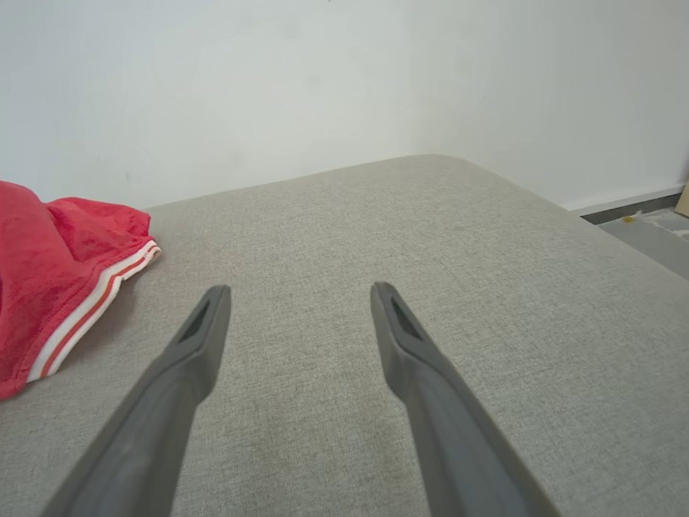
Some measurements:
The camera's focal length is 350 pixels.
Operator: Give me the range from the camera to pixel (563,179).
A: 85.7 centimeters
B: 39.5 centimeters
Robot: A
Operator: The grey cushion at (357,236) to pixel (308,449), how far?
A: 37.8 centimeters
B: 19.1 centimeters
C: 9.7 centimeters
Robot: B
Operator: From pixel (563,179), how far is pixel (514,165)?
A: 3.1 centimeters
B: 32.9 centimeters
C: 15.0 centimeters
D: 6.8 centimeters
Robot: C
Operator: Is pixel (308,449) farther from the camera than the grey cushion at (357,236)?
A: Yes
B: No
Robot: B
